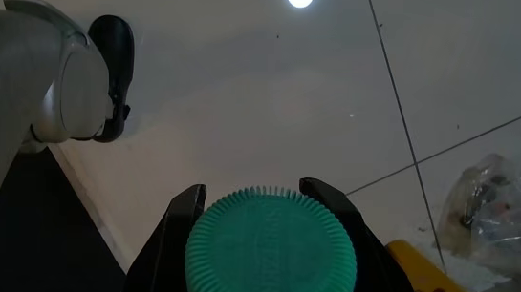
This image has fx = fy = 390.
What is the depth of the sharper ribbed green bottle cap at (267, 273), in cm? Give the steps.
Physical span: about 2.9 cm
Opposite edges: (186, 273), (355, 273)
Span in the image = 355 - 186 = 169 px
Distance = focal length * physical span / span in the image = 390 * 2.9 / 169 = 6.7 cm
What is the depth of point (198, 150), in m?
0.642
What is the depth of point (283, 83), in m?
0.629
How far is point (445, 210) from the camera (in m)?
0.693
